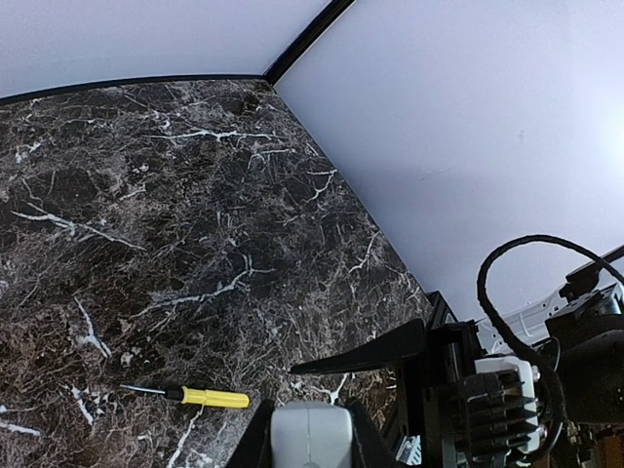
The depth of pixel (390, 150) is 768mm.
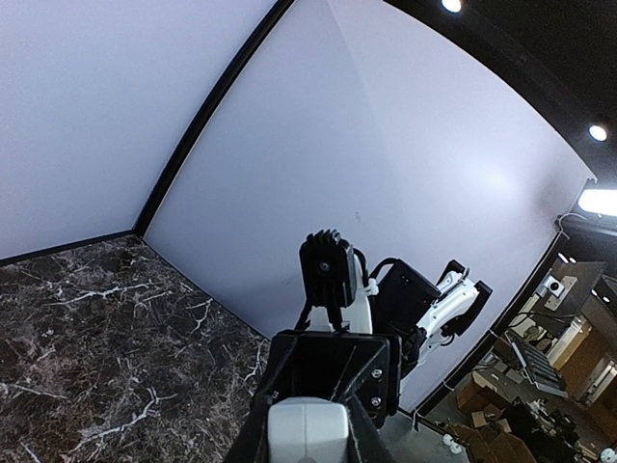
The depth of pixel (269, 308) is 903mm.
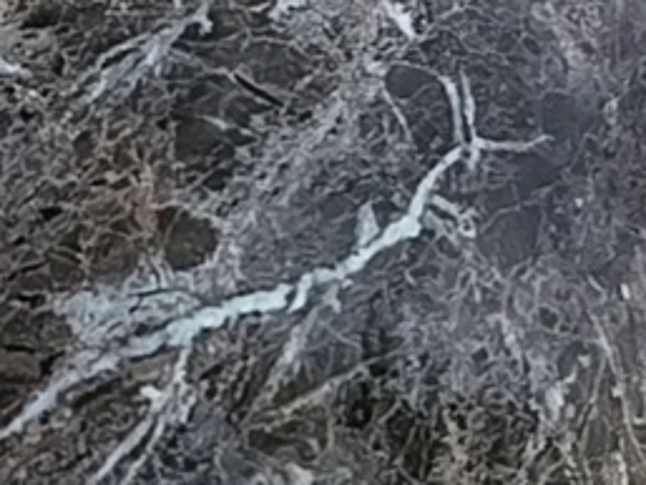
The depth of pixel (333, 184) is 242mm.
